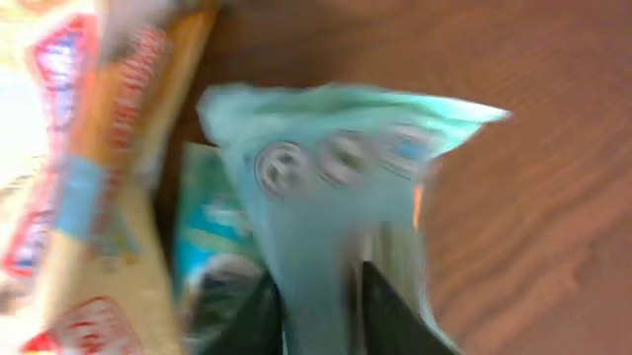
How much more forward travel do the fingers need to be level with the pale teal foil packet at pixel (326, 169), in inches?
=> That'd be 2.1 in.
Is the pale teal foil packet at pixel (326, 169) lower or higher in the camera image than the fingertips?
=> In the camera image, the pale teal foil packet at pixel (326, 169) appears higher than the fingertips.
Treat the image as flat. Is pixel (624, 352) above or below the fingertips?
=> In the image, pixel (624, 352) is below the fingertips.
